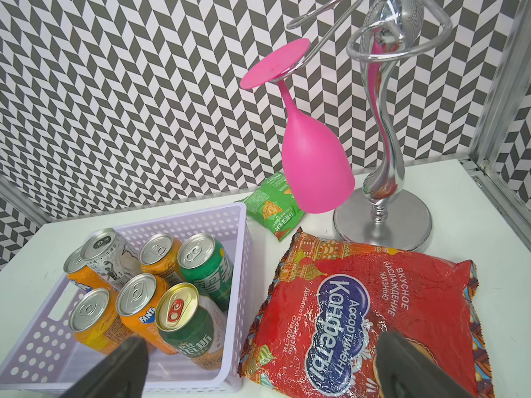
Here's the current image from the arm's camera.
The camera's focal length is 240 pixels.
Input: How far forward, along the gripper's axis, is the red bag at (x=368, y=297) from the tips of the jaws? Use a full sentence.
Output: To be level with the red bag at (x=368, y=297), the gripper must still advance 5.9 inches.
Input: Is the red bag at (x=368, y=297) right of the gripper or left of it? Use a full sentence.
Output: To grasp the red bag at (x=368, y=297), the jaws have to slide right.
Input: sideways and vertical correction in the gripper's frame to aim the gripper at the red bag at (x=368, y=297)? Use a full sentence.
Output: The alignment correction needed for the red bag at (x=368, y=297) in the tool frame is 5.5 inches right and 5.1 inches down.
